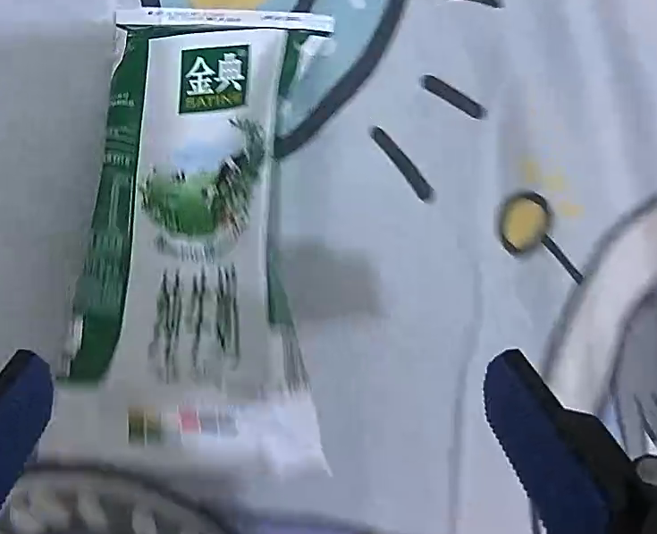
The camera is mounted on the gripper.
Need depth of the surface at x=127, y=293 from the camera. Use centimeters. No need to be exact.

17 centimeters

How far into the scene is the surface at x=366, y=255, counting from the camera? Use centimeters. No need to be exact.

20 centimeters

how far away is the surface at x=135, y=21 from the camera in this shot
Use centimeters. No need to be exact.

19 centimeters

